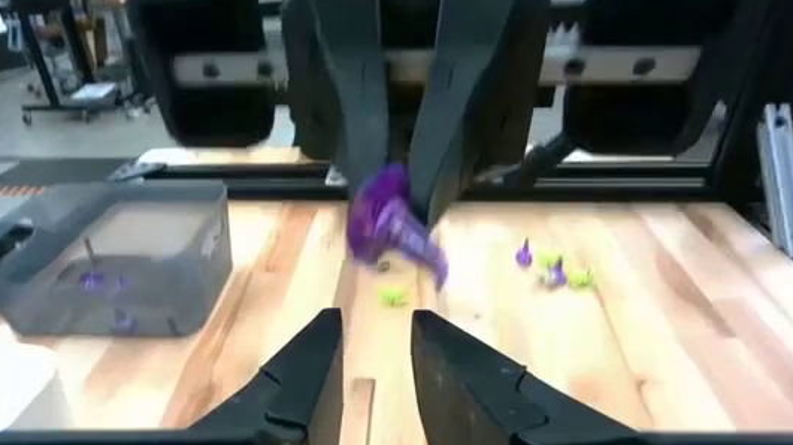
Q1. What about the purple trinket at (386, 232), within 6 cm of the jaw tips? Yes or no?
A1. Yes.

